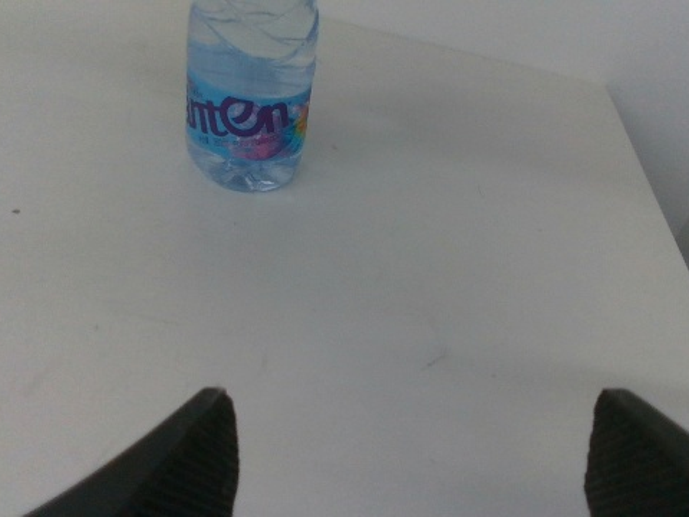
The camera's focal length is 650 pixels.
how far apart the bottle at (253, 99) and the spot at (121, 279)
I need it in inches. Approximately 4.4in.
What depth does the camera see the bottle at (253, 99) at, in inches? I'd say 13.4in.
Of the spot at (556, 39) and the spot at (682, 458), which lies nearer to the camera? Pretty sure it's the spot at (682, 458).
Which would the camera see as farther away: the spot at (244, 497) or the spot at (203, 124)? The spot at (203, 124) sits farther back.
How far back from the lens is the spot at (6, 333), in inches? It's about 10.9in away.
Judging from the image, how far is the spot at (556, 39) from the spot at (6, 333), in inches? The distance is about 19.8in.
